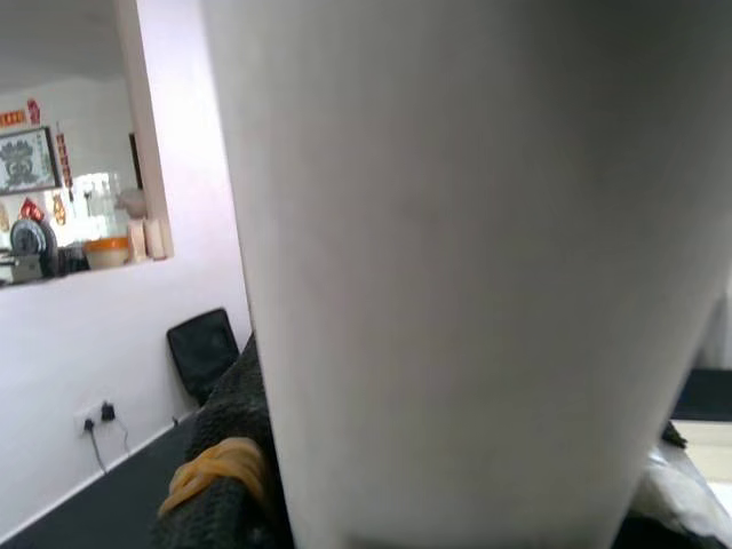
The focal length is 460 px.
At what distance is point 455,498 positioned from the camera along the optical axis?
61mm

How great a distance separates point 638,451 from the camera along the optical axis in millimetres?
64

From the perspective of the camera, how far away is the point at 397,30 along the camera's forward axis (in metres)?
0.042

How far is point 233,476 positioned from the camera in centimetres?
6.3

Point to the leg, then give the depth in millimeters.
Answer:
[458, 276], 49 millimeters

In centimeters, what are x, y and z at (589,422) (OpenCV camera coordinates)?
(2.7, 1.9, 5.8)

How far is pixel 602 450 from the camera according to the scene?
0.198ft

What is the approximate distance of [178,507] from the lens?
0.193ft

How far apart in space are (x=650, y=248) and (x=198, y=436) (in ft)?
0.211

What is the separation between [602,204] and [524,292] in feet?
0.038

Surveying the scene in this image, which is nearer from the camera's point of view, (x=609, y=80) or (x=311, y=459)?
(x=609, y=80)

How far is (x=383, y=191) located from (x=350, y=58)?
13 millimetres

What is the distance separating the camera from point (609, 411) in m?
0.058

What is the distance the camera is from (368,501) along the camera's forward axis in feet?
0.202

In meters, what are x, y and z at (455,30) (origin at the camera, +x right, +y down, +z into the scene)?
(0.008, -0.021, 0.042)

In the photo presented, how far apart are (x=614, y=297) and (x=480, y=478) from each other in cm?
2.8
